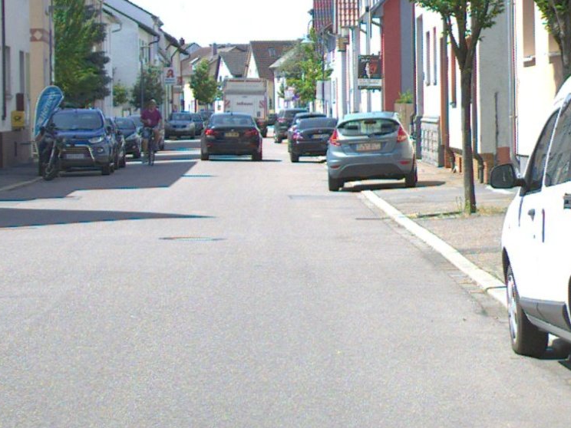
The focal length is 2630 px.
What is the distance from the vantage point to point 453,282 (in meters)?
22.7

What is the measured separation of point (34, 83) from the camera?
73.2 m

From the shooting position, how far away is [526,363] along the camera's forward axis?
52.1 ft

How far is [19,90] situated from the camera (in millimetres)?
67705

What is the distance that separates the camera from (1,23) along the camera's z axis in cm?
6405

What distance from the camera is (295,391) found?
560 inches
